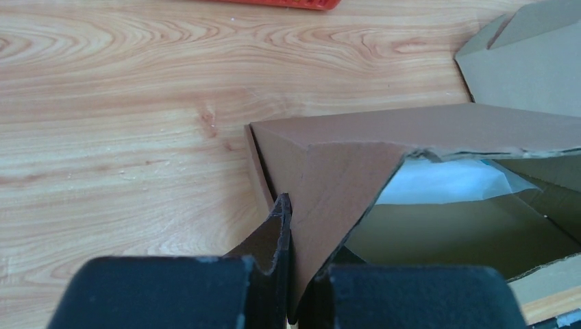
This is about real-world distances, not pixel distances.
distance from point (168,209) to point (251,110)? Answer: 12.6 centimeters
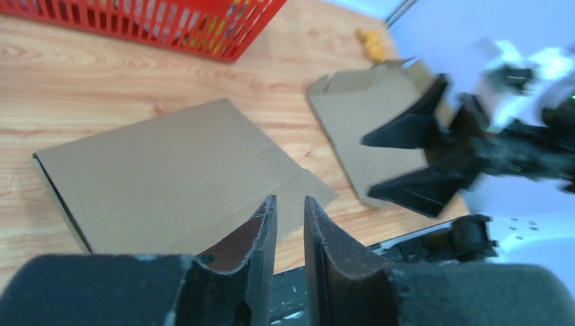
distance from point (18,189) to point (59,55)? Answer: 20.5 centimeters
